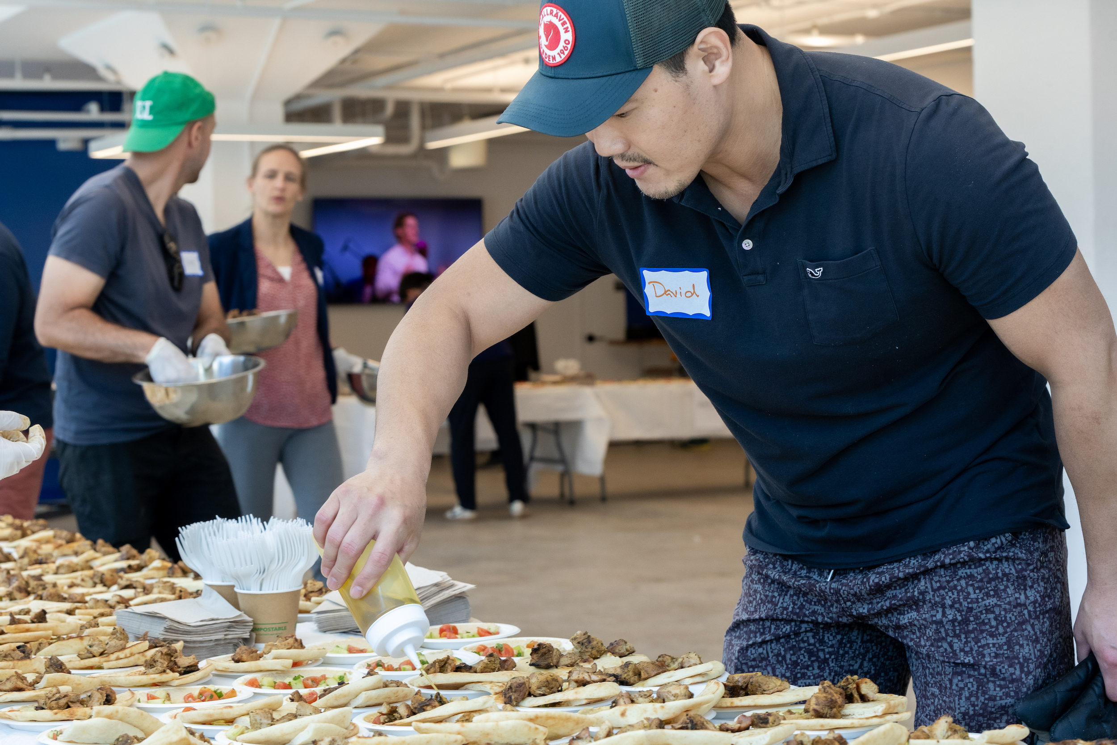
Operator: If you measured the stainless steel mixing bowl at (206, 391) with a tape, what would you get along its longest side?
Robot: around 0.24 meters
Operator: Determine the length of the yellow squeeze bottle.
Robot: around 0.21 meters
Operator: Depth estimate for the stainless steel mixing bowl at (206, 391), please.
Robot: around 3.75 meters
